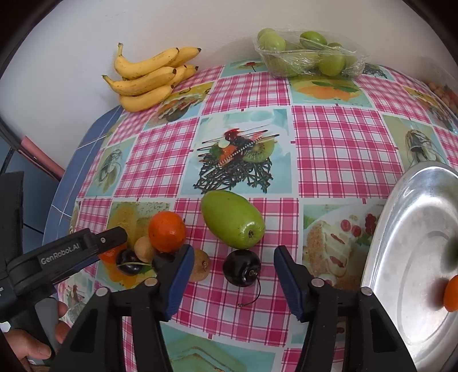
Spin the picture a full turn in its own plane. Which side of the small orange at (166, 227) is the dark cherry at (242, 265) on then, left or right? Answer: right
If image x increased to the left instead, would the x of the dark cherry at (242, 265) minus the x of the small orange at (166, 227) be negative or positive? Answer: negative
